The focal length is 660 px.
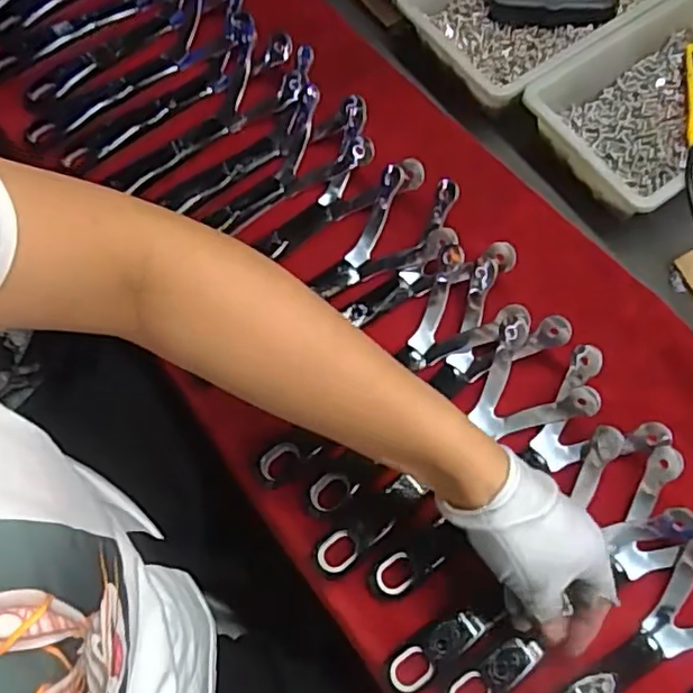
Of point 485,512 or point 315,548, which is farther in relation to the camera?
point 315,548

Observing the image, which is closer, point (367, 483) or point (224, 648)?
point (367, 483)

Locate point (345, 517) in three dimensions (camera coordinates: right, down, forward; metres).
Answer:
(0.000, 0.121, 0.459)

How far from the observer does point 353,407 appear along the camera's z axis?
0.335m

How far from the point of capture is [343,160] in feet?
1.812

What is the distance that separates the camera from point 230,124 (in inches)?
23.18

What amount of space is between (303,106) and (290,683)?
0.486 m

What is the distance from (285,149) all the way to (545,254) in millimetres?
239

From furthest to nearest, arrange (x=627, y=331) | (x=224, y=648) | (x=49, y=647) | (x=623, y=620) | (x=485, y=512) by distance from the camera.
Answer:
1. (x=224, y=648)
2. (x=627, y=331)
3. (x=623, y=620)
4. (x=485, y=512)
5. (x=49, y=647)

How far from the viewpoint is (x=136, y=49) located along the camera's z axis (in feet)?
2.093

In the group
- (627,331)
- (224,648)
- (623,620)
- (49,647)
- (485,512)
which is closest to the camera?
(49,647)

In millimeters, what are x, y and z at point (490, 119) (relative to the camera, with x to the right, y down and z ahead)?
(128, -199, 590)

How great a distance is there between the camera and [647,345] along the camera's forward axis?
487 millimetres

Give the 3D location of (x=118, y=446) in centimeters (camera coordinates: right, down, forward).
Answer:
(-23.0, 10.3, 67.9)

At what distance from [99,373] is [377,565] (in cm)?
37.1

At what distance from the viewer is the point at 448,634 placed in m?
0.420

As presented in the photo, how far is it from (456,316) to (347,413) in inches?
8.14

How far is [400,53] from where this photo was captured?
638 mm

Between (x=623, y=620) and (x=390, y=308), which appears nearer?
(x=623, y=620)

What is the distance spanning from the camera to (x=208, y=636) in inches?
18.32

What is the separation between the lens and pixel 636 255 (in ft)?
1.763

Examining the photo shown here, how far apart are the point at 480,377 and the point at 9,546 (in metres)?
0.340

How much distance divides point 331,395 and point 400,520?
0.159 metres
